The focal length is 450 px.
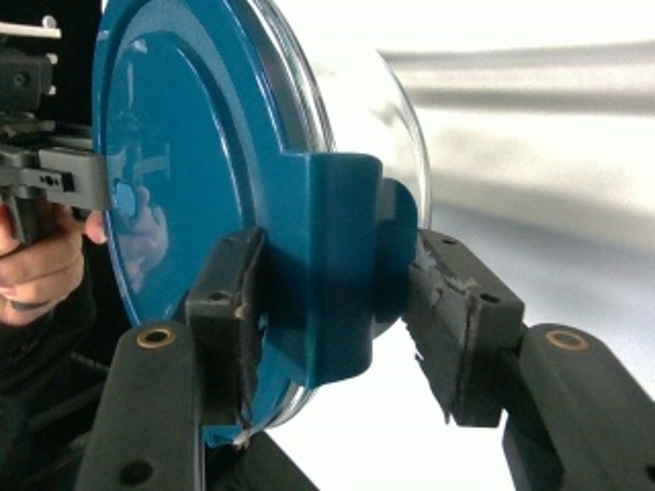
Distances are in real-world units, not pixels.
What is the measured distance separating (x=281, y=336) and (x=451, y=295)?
0.04m

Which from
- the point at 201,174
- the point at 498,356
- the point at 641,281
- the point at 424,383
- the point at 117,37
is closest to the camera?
the point at 498,356

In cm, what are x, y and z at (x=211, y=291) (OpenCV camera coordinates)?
(-1.9, 0.7, 7.0)

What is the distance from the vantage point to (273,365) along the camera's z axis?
0.10 m

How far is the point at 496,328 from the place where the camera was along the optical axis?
2.90 inches

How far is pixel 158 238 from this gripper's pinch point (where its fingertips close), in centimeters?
8.0

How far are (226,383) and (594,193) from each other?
28.7 cm

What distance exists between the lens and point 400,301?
0.10m

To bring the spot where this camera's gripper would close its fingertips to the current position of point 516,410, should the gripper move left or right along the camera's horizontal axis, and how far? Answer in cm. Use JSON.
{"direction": "right", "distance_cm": 3.0}

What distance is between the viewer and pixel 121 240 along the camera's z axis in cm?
18.6

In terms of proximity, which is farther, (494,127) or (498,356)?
(494,127)

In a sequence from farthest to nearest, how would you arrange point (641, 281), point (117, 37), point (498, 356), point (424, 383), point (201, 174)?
point (424, 383) → point (641, 281) → point (117, 37) → point (201, 174) → point (498, 356)

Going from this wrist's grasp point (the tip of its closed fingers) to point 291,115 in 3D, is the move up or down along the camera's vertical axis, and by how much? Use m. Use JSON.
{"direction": "up", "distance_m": 0.033}

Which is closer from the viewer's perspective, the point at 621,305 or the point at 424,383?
the point at 621,305

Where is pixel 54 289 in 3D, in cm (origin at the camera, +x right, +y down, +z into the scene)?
(-16.3, 2.6, 25.2)

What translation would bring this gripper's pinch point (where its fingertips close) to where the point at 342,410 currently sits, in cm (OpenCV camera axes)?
(1.3, 12.9, 25.5)

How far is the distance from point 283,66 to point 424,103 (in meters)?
0.33

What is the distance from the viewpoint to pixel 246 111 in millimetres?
96

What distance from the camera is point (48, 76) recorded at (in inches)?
9.59

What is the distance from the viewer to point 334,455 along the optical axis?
0.36 metres

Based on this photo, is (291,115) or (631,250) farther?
(631,250)

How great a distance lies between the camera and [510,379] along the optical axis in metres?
0.07

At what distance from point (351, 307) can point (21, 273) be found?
22.5 cm

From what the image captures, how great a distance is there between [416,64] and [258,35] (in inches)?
14.10

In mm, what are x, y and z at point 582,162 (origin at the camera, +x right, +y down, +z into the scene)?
(162, -53, 298)

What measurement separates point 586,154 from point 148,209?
0.894 ft

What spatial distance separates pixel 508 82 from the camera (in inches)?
13.71
